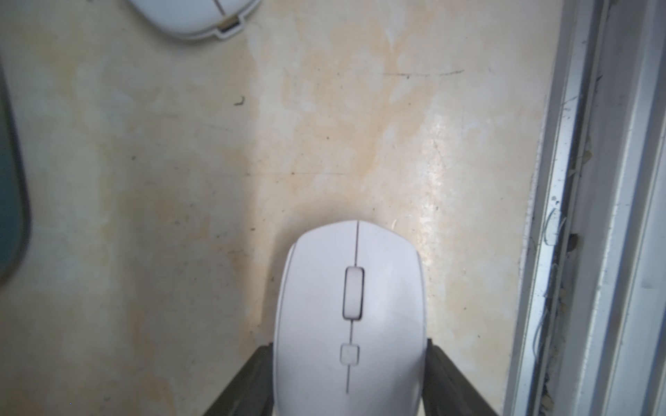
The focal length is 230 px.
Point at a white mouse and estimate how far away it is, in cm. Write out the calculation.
Position in the image: (350, 345)
Opposite edges: (276, 318), (425, 318)
Span in pixels = 425 - 276 = 149 px
Real span ~ 5.1 cm
Distance from the camera = focal length * real span / span in pixels = 230 * 5.1 / 149 = 7.9 cm
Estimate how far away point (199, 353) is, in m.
0.108
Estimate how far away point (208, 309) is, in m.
0.106
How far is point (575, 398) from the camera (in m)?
0.122
